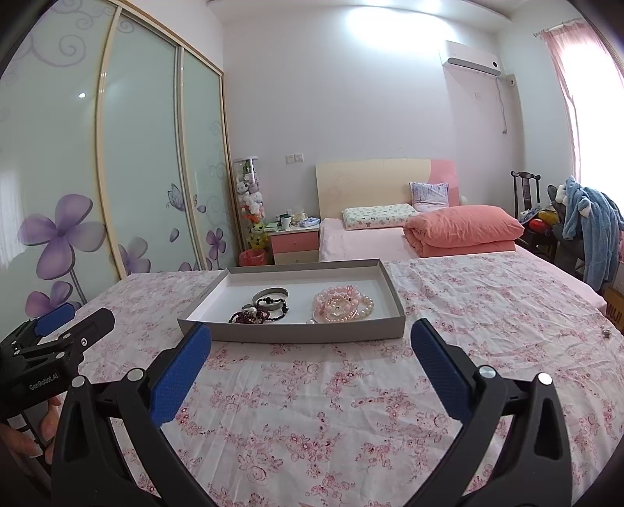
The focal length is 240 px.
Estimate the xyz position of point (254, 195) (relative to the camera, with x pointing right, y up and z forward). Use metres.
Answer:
(-0.540, 0.547, 2.195)

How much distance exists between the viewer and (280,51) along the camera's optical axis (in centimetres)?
186.0

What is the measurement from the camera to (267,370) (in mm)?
256

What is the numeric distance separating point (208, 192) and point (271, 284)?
170.5 cm

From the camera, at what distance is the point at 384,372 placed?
0.233m

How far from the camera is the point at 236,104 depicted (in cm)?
208.0

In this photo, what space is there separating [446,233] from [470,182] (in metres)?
1.619

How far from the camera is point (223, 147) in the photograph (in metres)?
2.143

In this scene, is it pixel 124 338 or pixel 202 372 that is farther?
pixel 124 338

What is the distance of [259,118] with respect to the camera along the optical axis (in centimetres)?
212.9

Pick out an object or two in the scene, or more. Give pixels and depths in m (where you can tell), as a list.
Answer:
- shallow grey cardboard tray [293, 332]: 0.289 m
- pink nightstand [295, 244]: 2.147 m
- orange quilt [464, 226]: 1.107 m
- silver bangle [268, 291]

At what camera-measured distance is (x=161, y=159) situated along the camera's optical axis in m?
1.242

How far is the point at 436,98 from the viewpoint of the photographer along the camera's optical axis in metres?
1.911

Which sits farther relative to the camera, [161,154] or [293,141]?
[293,141]

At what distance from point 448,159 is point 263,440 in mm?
2709

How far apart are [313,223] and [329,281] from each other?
1.769 metres

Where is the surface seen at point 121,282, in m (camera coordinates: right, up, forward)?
(-0.588, -0.090, 0.566)
